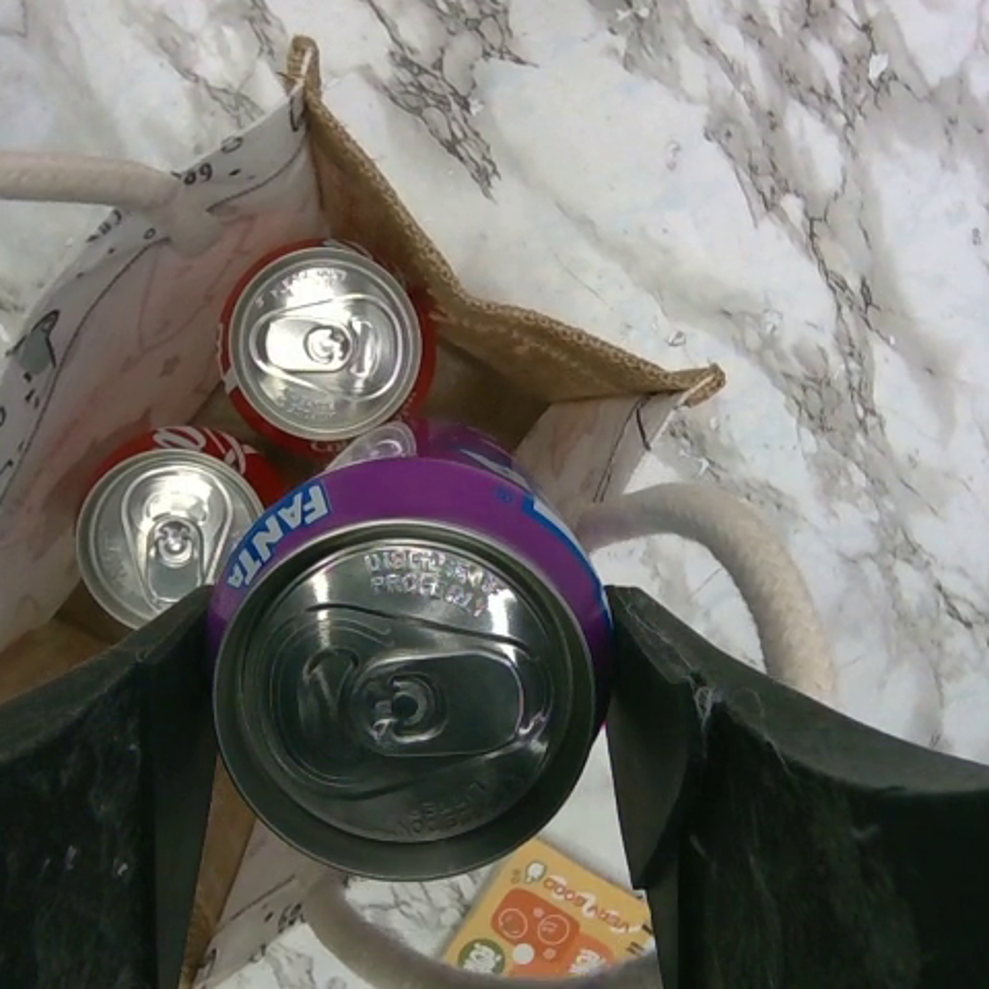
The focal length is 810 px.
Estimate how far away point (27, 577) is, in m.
0.256
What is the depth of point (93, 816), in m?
0.083
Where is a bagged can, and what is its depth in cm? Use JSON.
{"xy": [324, 340], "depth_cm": 22.8}
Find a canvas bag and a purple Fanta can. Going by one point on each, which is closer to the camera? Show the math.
Canvas bag: at (114, 361), depth: about 23.0 cm
Purple Fanta can: at (413, 623), depth: about 11.3 cm
Compare the depths: 11.3 < 23.0
Closer: purple Fanta can
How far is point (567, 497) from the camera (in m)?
0.256
